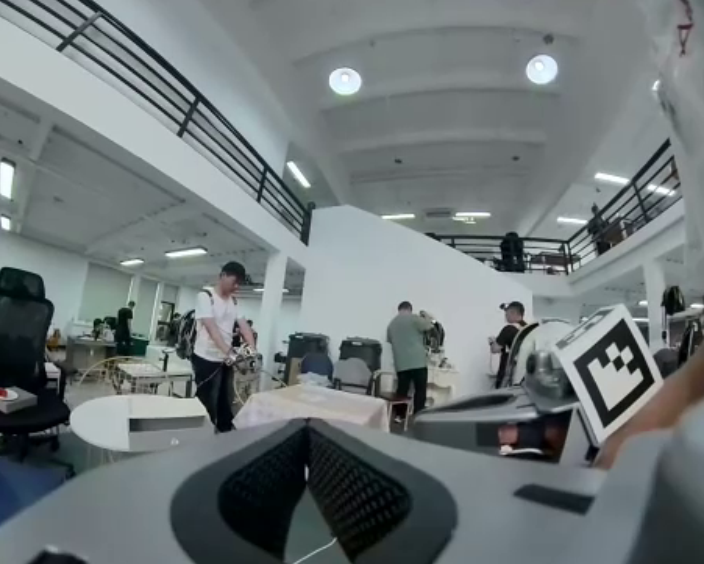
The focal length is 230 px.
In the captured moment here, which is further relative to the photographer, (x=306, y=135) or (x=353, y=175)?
(x=353, y=175)

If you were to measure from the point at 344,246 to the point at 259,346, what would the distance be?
2.352 m

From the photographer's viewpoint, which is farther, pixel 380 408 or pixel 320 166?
pixel 320 166

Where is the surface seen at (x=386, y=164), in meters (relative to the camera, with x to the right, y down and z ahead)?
(1.020, -3.270, 6.415)

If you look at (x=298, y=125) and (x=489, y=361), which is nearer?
(x=489, y=361)

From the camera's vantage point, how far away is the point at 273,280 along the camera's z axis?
142.18 inches

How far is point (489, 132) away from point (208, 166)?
19.758ft

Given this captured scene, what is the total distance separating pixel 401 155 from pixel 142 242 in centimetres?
657.3

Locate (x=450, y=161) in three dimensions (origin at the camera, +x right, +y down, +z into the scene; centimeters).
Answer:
(271.9, -325.3, 608.0)

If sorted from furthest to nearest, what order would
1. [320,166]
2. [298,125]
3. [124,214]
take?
[320,166] → [298,125] → [124,214]

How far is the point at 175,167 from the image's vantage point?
1.777m

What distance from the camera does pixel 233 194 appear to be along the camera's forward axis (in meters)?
2.563

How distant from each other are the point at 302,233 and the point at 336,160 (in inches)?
107.44

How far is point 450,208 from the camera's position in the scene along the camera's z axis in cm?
804.7

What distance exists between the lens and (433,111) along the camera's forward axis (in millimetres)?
4750

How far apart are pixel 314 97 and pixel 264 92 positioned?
160.5 centimetres

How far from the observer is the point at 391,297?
397.3 centimetres

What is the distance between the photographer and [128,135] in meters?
1.274

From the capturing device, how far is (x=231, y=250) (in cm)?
432.6

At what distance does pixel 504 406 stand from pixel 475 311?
3.954m

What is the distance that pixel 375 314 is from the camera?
393.6 cm

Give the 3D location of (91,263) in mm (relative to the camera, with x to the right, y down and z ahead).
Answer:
(-6206, -655, 3649)

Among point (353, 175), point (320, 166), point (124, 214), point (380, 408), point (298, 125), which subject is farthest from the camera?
point (353, 175)
